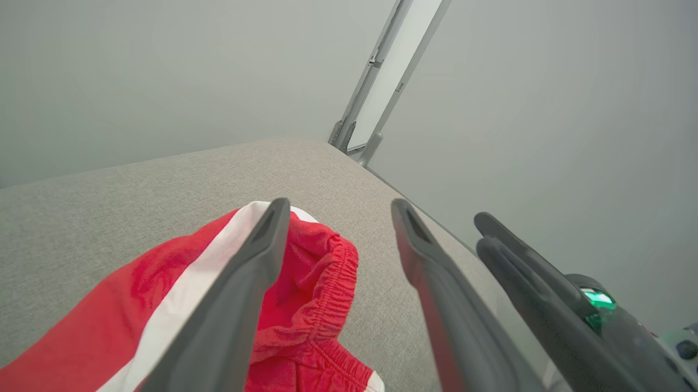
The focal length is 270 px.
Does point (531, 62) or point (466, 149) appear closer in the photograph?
point (531, 62)

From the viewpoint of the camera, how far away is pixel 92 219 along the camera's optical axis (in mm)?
247

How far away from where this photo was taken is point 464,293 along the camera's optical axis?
0.225 ft

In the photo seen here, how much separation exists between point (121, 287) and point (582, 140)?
3.306 ft

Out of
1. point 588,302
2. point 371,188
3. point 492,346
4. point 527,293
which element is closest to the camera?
point 492,346

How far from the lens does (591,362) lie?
9.2 centimetres

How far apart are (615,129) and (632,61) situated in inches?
6.65

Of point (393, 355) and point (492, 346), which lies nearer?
point (492, 346)

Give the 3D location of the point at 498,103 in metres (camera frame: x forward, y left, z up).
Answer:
(0.819, -0.469, 0.271)

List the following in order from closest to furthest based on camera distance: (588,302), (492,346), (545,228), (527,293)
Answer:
(492,346) → (527,293) → (588,302) → (545,228)

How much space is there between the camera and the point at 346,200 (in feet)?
1.434

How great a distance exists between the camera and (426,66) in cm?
87.9

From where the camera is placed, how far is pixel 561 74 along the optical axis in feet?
2.336

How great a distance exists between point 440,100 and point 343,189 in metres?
0.620

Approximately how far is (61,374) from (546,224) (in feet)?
3.420

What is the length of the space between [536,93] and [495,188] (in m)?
0.310

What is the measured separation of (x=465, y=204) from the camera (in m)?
0.939

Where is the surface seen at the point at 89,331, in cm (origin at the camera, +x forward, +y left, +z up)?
(16.6, 16.9, -9.3)

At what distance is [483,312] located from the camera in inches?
2.52

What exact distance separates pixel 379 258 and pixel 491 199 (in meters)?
0.697

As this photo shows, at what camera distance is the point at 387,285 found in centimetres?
33.5

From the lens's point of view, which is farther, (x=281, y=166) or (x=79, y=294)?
(x=281, y=166)

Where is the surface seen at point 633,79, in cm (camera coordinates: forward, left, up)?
(60.7, -69.5, 27.0)
